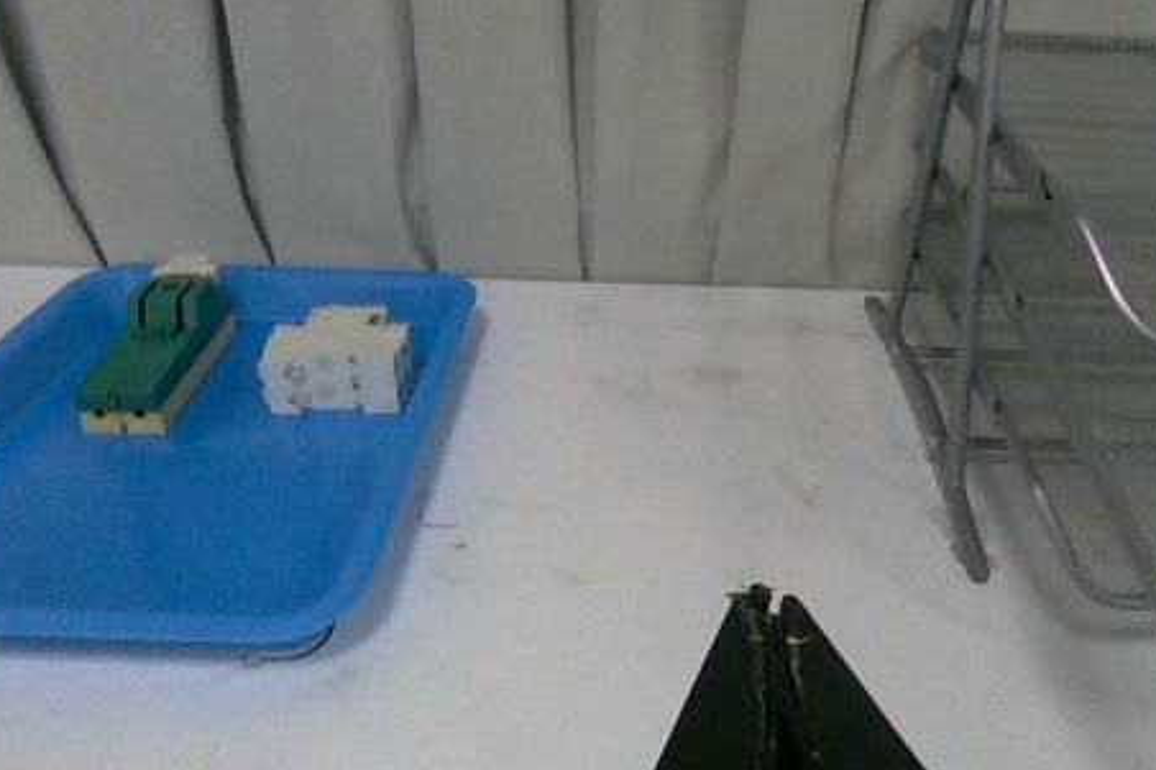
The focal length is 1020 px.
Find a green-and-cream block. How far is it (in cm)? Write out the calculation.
Location: (154, 344)
Endpoints: (124, 330), (200, 381)
Span in the image = sqrt((200 - 124)^2 + (381 - 330)^2) = 92 px
Actual span ≈ 5.5 cm
Depth = focal length * actual span / span in the image = 1020 * 5.5 / 92 = 61.0 cm
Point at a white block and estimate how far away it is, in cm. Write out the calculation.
Location: (336, 359)
Endpoints: (262, 359), (410, 359)
Span in the image = 410 - 262 = 148 px
Actual span ≈ 8.3 cm
Depth = focal length * actual span / span in the image = 1020 * 8.3 / 148 = 57.2 cm
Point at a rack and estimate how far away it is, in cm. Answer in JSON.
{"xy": [1044, 208], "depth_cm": 42.9}
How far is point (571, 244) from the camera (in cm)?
73.4
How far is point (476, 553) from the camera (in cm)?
50.6
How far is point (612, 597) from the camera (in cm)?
48.1
